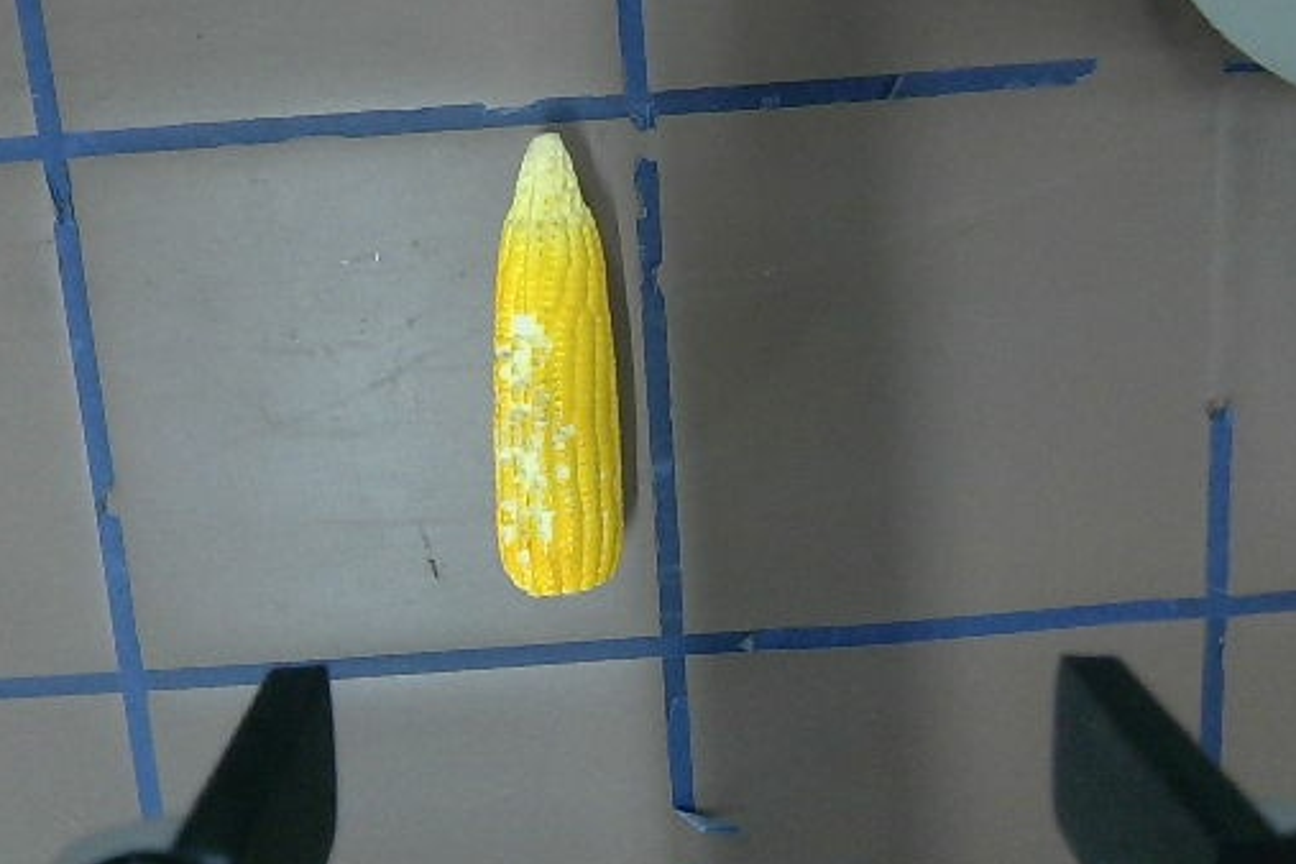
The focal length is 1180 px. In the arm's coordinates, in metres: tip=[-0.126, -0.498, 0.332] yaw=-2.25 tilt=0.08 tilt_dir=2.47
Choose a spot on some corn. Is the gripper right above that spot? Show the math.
Corn: pixel (561, 509)
Going straight down, the gripper lands at: (621, 253)
Gap right in the image ~ -0.026 m
Gap up in the image ~ -0.097 m
Image right, in the arm's axes = (cos(yaw), sin(yaw)) = (cos(-2.25), sin(-2.25)) = (-0.628, -0.778)
Image up, in the arm's axes = (-sin(yaw), cos(yaw)) = (0.778, -0.628)
Move = gap right * image right + gap up * image up = -0.026 * (-0.628, -0.778) + (-0.097) * (0.778, -0.628) = (-0.059, 0.081) m
Target = tip + move = (-0.126, -0.498) + (-0.059, 0.081) = (-0.185, -0.417) m
Length of the move = sqrt((-0.059)**2 + 0.081**2) = 0.100 m
Lined up (within 0.02 m)? 0.100 >= 0.02, so no
